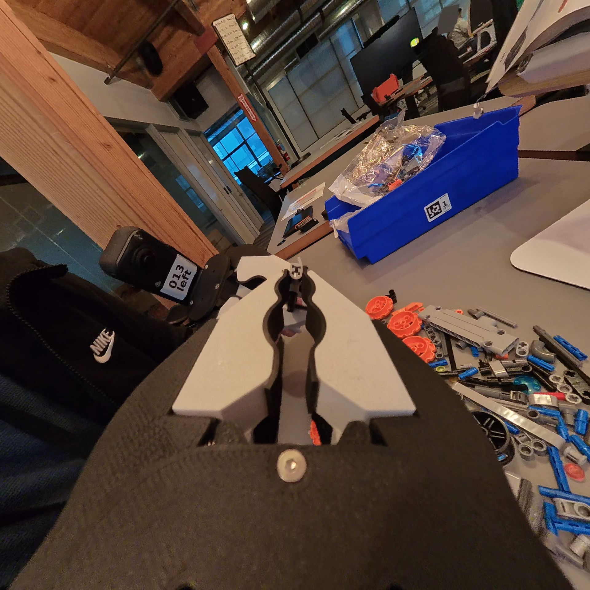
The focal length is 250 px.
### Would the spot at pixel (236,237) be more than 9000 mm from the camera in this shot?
no

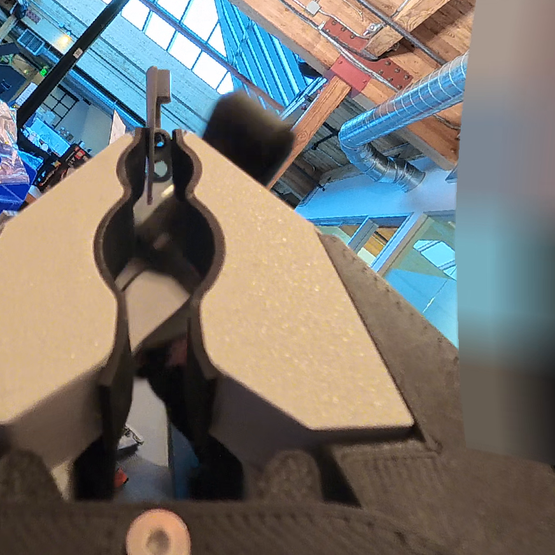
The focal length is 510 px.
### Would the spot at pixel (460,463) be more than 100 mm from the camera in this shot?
no

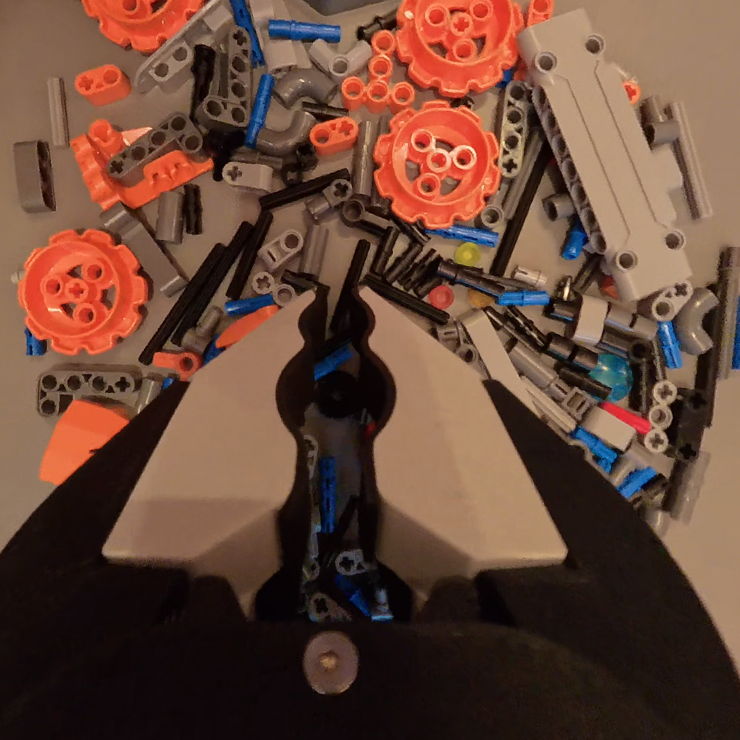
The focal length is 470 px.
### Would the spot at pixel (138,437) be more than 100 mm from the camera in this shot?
no

